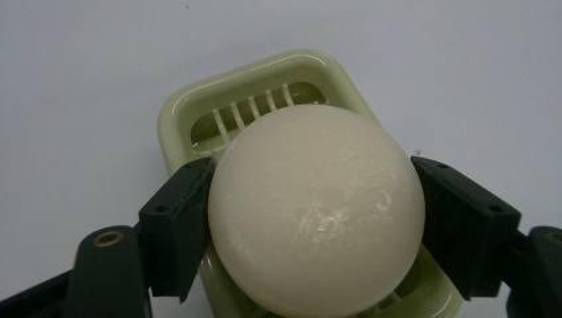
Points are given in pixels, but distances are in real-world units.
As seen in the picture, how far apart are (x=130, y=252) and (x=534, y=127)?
0.644 feet

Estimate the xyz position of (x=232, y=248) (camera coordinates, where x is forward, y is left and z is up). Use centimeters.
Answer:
(7.2, 1.2, -2.2)

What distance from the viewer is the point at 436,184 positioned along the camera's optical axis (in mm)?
81

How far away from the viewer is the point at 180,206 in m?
0.070

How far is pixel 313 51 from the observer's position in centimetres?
13.1

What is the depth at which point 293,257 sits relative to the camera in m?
0.068

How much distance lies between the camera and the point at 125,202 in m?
0.138

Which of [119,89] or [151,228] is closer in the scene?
[151,228]

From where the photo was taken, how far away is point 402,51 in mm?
173

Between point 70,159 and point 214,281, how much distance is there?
108mm

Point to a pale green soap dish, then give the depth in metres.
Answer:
(265, 76), 0.129 metres

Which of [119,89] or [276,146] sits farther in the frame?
[119,89]

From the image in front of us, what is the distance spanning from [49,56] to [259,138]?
0.166 m

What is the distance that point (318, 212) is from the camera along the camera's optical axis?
2.80 inches

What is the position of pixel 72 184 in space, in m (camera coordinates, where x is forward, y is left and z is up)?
(0.141, 0.103, -0.013)

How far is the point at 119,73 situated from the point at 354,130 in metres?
0.147

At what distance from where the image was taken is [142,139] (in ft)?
0.491

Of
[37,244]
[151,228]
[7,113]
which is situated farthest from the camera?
[7,113]
